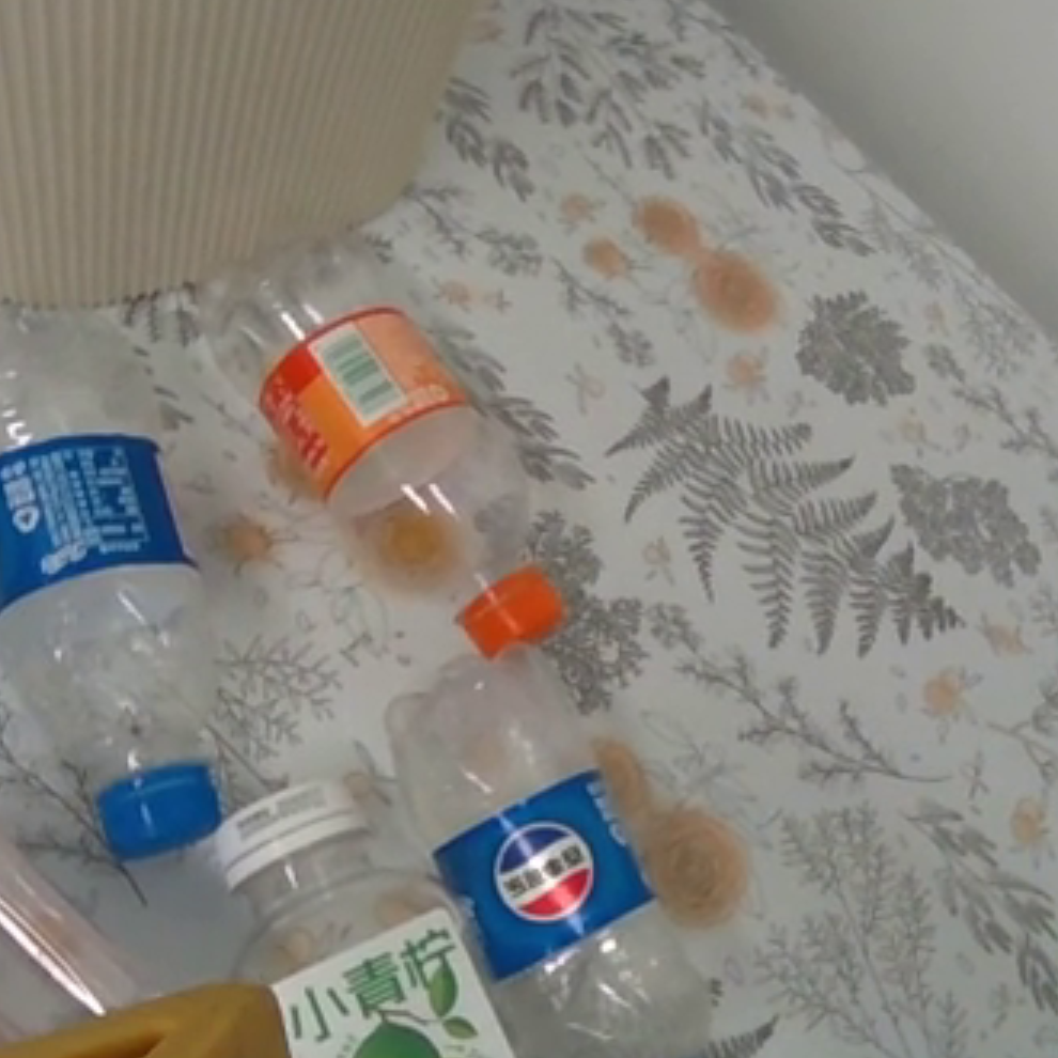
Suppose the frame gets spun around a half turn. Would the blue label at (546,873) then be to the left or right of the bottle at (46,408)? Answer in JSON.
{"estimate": "left"}
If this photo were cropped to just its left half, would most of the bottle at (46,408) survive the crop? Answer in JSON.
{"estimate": "yes"}
